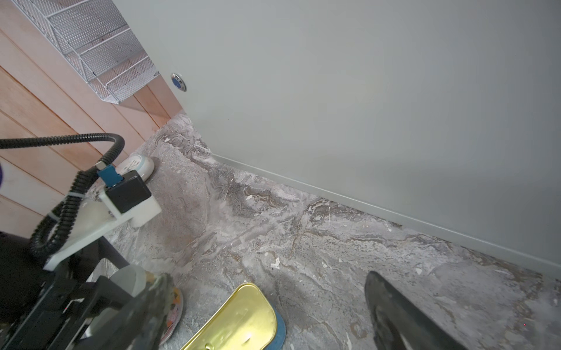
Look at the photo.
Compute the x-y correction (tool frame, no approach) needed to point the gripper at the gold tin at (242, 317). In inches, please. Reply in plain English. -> 0.8 inches left and 4.4 inches down.
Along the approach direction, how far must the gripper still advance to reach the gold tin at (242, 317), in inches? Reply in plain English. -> Something like 1.8 inches.
